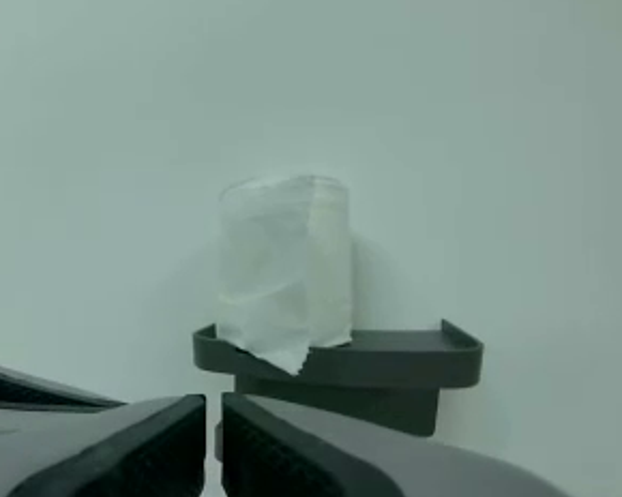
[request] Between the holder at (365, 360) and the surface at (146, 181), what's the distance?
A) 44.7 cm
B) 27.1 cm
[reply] B
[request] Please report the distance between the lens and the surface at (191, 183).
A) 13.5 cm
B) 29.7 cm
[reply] B
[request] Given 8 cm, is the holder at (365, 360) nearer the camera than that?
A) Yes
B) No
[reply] B
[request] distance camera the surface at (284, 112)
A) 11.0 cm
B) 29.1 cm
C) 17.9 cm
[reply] B
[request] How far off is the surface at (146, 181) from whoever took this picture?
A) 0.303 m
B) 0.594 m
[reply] A
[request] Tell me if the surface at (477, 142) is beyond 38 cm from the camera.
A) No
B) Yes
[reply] A
